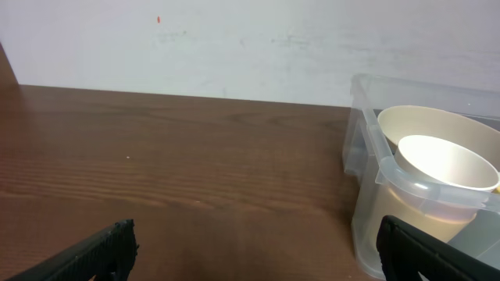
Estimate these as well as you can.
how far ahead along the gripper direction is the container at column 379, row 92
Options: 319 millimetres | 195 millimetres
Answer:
319 millimetres
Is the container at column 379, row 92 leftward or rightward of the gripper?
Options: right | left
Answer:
right
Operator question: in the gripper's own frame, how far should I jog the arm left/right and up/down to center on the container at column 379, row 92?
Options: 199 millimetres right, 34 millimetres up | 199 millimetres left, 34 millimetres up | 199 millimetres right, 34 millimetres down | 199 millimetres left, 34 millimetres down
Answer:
199 millimetres right, 34 millimetres down
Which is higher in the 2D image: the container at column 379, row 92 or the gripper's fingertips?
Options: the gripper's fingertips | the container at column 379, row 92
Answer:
the container at column 379, row 92
